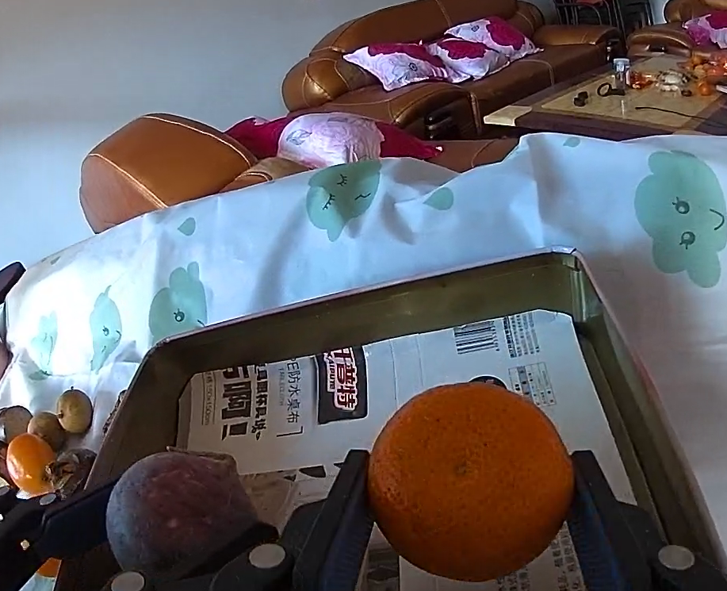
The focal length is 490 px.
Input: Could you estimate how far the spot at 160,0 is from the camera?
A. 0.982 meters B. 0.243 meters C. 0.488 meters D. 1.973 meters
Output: D
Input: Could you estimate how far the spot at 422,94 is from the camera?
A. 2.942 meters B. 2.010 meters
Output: B
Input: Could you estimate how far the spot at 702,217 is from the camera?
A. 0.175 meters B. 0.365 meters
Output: A
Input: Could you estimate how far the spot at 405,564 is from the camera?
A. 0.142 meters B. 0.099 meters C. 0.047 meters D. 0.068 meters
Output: A
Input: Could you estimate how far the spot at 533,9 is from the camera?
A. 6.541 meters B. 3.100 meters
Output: B
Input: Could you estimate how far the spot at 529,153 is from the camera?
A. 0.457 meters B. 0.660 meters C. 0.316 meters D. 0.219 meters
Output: D
